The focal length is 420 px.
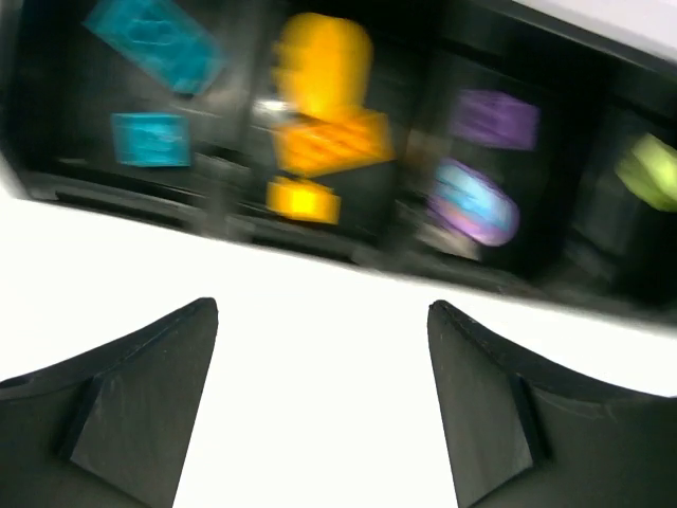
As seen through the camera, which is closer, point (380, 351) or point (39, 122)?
point (39, 122)

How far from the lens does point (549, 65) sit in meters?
0.28

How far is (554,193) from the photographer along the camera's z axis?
318 millimetres

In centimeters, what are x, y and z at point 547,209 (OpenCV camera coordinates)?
(16.5, -4.0, 31.9)

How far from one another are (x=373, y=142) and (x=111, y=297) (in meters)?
0.23

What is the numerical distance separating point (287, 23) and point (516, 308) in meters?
0.29

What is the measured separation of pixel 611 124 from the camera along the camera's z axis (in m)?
0.30

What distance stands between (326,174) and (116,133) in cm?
14.8

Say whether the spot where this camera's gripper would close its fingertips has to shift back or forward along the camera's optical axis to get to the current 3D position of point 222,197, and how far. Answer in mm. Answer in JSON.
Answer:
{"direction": "forward", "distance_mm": 124}

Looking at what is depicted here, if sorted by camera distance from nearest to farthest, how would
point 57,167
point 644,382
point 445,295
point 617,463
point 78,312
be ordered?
point 617,463 → point 57,167 → point 78,312 → point 445,295 → point 644,382

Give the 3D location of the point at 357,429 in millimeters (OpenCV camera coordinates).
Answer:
(20, 148, 361)

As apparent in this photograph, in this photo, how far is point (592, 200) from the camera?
319mm

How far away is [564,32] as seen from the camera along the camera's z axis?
0.24 metres

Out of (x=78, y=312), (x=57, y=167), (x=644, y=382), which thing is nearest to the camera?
(x=57, y=167)

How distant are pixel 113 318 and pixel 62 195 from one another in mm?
100

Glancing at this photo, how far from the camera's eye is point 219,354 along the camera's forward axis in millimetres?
329

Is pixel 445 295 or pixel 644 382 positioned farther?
pixel 644 382

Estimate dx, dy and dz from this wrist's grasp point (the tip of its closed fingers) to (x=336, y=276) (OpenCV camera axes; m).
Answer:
(0.007, -0.004, 0.184)

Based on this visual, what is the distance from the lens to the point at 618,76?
10.55 inches

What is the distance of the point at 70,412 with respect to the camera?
69 millimetres

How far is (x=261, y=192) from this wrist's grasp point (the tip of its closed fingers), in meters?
0.15

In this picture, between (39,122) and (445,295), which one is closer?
(39,122)

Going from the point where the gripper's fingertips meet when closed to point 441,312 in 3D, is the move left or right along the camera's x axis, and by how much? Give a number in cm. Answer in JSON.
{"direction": "right", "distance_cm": 3.9}

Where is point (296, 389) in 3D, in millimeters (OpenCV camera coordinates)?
(-31, 108, 345)

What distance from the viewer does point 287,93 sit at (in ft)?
0.89

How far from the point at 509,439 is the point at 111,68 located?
0.31m

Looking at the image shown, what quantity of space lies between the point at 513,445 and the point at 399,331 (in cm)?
27.7
